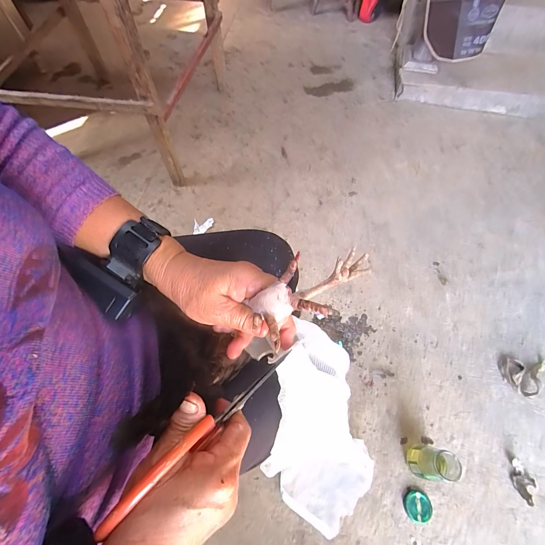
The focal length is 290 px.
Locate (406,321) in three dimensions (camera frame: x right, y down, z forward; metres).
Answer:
(0.362, 0.133, 0.789)

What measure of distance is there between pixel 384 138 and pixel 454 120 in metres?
0.289

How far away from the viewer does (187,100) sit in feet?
4.091

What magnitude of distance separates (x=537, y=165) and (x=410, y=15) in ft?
2.457

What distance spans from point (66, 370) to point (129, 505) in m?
0.096

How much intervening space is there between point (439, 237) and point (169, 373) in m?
0.905

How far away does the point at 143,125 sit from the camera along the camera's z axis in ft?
3.884

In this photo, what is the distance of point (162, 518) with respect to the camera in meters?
0.179

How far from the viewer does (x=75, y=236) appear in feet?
0.886

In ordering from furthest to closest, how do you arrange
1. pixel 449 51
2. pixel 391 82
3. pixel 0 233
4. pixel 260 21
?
pixel 260 21 → pixel 391 82 → pixel 449 51 → pixel 0 233

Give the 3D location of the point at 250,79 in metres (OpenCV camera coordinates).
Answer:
(-0.100, -0.868, 1.314)

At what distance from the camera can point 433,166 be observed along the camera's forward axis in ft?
3.354

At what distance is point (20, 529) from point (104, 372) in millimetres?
111

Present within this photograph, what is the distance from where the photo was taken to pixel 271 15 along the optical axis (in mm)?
1517

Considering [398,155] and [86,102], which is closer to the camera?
[86,102]

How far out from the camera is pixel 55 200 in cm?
25.6

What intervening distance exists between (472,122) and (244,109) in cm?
89.0

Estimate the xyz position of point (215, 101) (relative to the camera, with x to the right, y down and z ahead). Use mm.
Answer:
(-237, -713, 1221)

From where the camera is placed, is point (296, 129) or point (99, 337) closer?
point (99, 337)

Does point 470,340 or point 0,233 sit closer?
point 0,233

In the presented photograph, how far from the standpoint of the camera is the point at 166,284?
261 mm

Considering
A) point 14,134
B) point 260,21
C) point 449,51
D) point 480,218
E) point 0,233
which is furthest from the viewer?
point 260,21

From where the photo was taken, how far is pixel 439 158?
3.407 feet
